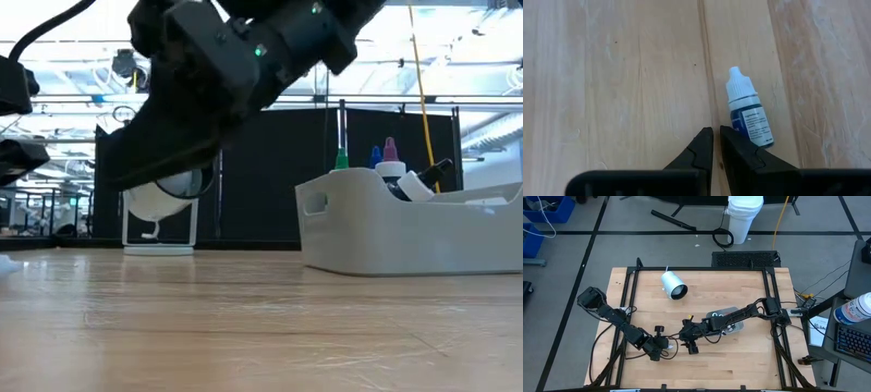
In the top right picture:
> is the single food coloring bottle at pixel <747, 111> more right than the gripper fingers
yes
